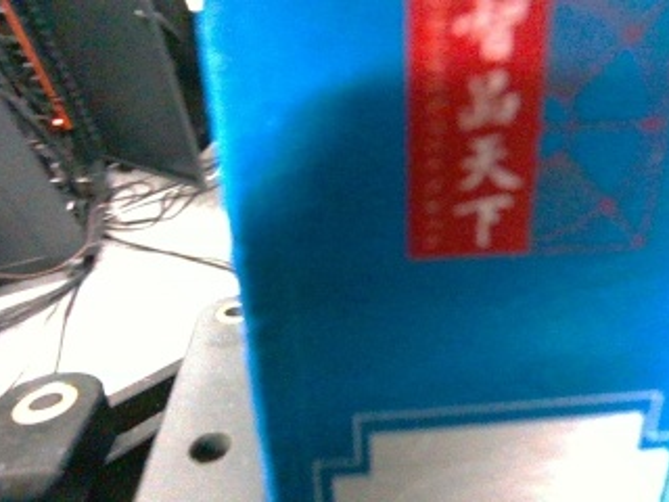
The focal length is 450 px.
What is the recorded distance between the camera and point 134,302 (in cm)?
141.3

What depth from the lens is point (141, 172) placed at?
1.963 meters

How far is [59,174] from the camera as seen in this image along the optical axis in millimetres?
1529

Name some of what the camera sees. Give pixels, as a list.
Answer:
- cover [490,260]

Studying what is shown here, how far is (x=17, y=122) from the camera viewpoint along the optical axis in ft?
4.501

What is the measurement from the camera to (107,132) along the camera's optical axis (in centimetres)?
181.0

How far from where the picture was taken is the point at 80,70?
1.638 metres

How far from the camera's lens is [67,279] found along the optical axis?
58.35 inches

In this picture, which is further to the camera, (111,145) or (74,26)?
(111,145)

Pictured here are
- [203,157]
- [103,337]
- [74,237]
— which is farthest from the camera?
[203,157]

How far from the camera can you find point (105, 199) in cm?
175.2

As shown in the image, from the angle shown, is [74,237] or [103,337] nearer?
[103,337]

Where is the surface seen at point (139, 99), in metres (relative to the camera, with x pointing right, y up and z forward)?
(-0.652, 0.508, 1.561)

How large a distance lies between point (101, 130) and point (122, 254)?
1.842ft

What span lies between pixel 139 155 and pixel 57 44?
1.421ft

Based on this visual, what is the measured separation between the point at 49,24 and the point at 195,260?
3.036 feet

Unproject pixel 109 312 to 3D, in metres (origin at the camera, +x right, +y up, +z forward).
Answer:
(-0.661, -0.183, 1.386)

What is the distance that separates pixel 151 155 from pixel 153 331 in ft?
2.462
